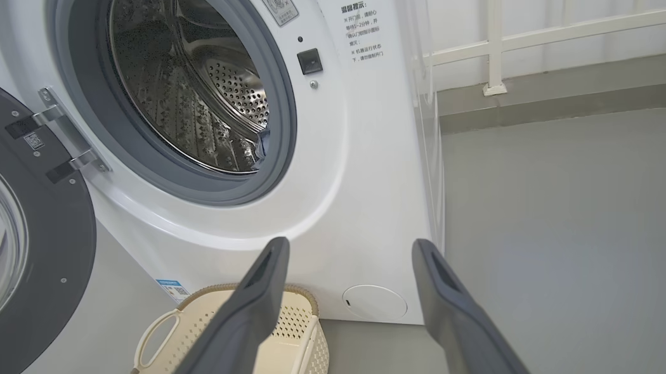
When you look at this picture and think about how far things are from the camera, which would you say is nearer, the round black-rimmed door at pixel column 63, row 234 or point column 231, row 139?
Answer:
round black-rimmed door at pixel column 63, row 234
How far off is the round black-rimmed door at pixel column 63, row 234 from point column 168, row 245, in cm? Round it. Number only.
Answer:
15
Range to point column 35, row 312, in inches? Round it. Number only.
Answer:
16
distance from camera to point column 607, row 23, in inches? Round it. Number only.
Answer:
33
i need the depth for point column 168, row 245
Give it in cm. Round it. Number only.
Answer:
55
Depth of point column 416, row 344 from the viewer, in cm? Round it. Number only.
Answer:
49
